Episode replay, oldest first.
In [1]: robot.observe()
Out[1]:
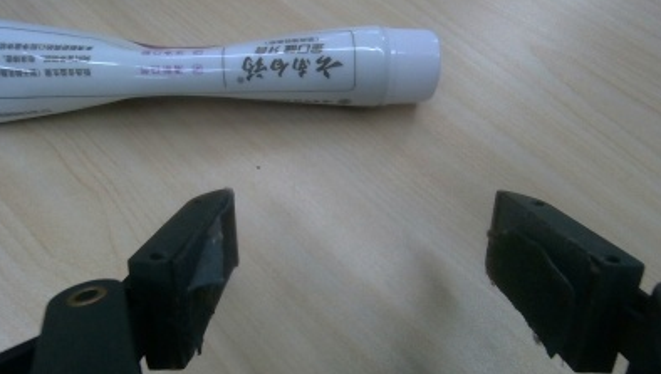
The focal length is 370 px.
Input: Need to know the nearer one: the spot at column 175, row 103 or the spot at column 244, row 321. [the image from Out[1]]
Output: spot at column 244, row 321
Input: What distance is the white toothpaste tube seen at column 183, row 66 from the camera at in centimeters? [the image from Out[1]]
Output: 11.8
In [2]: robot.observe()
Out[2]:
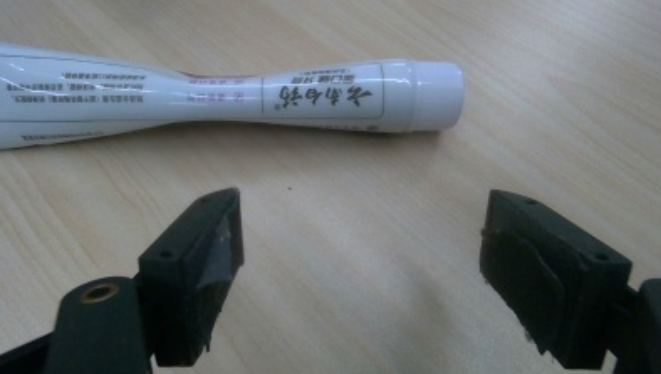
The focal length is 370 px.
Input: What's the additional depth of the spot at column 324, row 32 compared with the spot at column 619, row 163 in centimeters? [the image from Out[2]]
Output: 3.3
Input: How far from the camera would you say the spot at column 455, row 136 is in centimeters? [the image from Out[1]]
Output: 14.8
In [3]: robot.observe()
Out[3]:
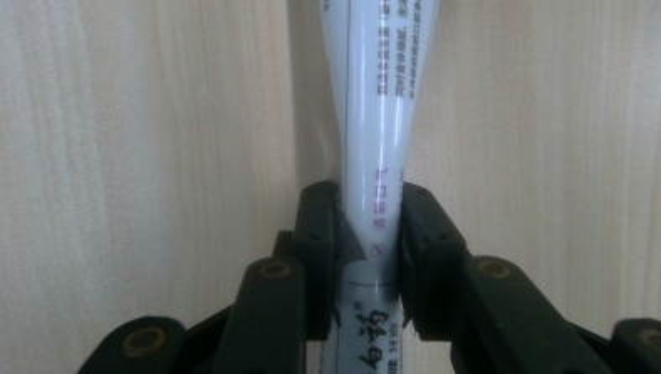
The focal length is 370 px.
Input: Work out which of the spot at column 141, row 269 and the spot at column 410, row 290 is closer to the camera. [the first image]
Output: spot at column 141, row 269
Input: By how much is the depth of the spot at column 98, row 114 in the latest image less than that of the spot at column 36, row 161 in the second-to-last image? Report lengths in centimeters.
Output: 4.1
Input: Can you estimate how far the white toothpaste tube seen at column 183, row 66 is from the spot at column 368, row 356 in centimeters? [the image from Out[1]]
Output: 11.0
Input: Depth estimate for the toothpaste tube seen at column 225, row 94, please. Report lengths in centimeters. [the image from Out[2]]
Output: 12.9
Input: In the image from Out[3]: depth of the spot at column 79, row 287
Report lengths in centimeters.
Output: 11.2
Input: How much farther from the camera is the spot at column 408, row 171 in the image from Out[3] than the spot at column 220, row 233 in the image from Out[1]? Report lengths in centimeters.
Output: 3.8
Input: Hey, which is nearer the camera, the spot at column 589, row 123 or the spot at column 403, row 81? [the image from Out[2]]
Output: spot at column 403, row 81
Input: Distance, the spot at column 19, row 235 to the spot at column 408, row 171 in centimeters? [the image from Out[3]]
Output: 12.2
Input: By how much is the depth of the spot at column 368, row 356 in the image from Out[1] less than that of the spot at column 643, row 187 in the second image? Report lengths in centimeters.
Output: 3.9
